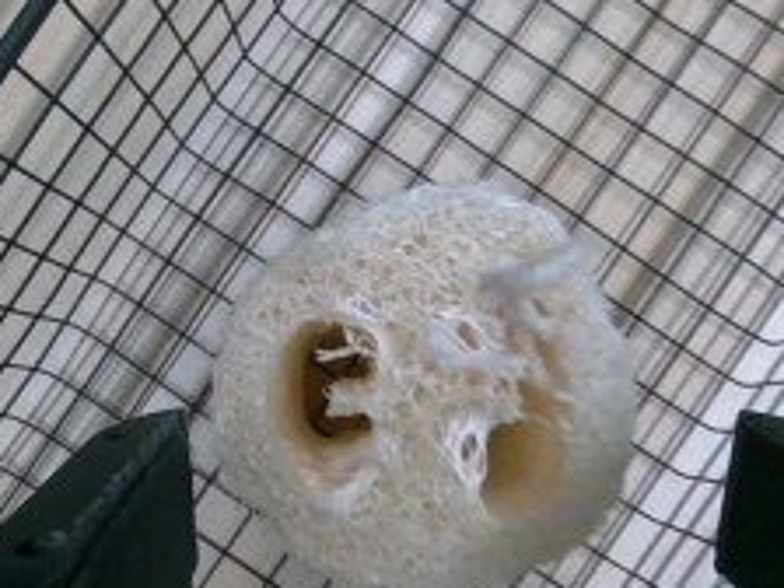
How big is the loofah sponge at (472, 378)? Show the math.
Real size ≈ 5.8 cm
Endpoints: (232, 489), (607, 316)
Apparent size = √((607 - 232)² + (489 - 316)²) = 413 px
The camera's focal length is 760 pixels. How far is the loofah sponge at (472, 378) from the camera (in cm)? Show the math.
Depth = focal length × real size / apparent size = 760 × 5.8 / 413 = 10.7 cm
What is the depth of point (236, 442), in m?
0.110
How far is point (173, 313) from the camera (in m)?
0.187
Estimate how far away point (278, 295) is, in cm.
10.5
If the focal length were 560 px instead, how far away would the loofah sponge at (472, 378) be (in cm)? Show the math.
Depth = focal length × real size / apparent size = 560 × 5.8 / 413 = 7.9 cm
